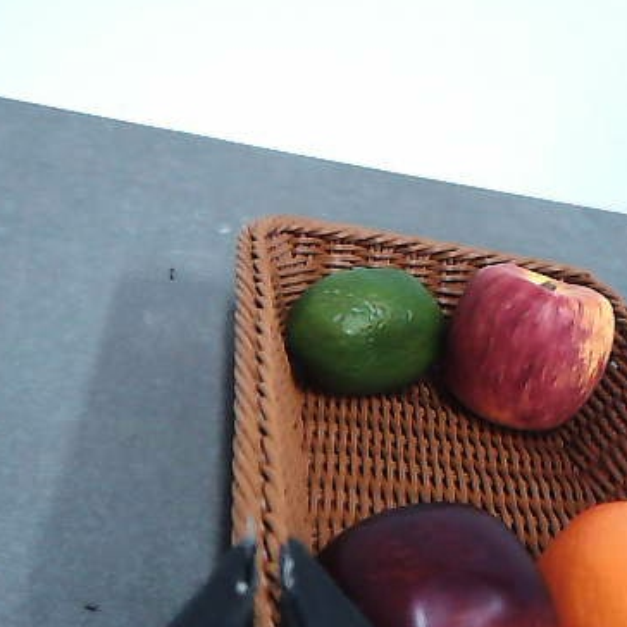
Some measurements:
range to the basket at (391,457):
33.5 cm
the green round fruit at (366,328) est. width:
7.3 cm
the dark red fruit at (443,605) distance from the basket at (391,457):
14.3 cm
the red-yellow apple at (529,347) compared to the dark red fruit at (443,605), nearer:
the dark red fruit
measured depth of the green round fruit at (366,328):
33.6 cm
